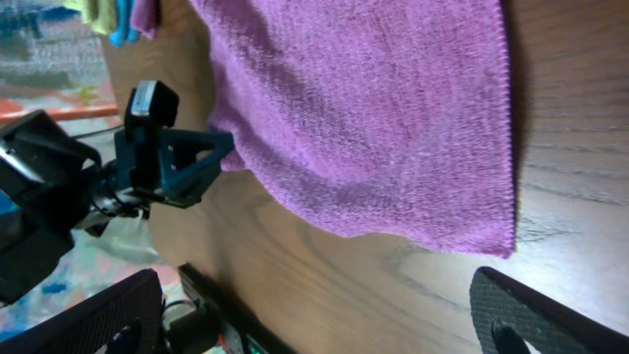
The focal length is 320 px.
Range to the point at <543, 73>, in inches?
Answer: 5.0 inches
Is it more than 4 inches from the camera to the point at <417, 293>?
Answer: yep
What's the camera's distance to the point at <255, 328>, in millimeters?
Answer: 425 millimeters
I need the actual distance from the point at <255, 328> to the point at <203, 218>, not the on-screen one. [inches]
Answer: 7.3 inches
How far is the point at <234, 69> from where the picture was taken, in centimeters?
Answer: 30.0 centimeters
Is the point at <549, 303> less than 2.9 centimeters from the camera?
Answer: nope
